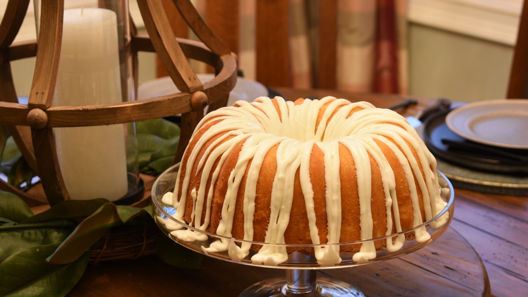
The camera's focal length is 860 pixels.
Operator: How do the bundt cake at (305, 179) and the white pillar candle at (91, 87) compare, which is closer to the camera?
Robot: Should be the bundt cake.
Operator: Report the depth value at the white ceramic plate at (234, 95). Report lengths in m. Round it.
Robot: 1.26 m from the camera.
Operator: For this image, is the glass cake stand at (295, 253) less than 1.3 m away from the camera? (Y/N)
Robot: Y.
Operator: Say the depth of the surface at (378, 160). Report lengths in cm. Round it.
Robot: The depth is 79 cm.
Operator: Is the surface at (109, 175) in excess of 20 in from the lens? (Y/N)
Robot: Y.
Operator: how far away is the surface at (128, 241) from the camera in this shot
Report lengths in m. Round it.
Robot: 0.91 m.
